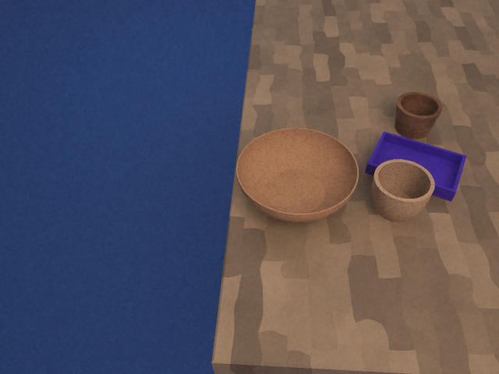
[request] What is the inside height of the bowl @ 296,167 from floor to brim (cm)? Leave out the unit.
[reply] 3.6
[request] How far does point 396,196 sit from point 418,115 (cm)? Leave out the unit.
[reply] 13.7
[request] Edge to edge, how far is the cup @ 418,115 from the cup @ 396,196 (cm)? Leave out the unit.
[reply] 8.0
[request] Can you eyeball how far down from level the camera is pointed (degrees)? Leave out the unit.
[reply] 48
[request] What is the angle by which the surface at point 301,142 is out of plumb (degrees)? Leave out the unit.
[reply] 31
